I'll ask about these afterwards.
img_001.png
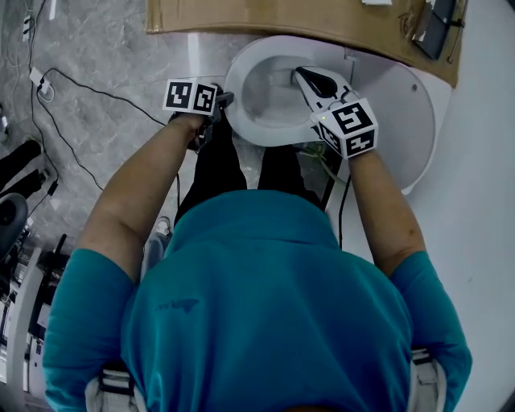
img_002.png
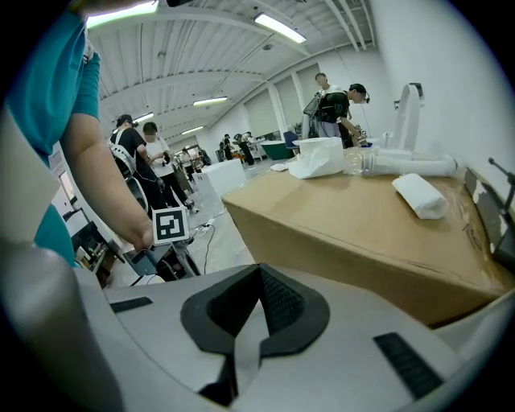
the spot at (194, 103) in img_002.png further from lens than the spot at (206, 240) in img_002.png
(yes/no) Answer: yes
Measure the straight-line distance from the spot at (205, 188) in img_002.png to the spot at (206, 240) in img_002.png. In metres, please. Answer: ~1.53 metres
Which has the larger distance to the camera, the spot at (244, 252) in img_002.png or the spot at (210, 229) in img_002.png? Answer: the spot at (210, 229) in img_002.png
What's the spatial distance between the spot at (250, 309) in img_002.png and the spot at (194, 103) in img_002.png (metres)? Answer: ~4.54 metres
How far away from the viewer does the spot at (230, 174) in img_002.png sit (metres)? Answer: ~2.28 metres
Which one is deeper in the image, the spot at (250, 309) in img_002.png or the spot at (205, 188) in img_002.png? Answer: the spot at (205, 188) in img_002.png
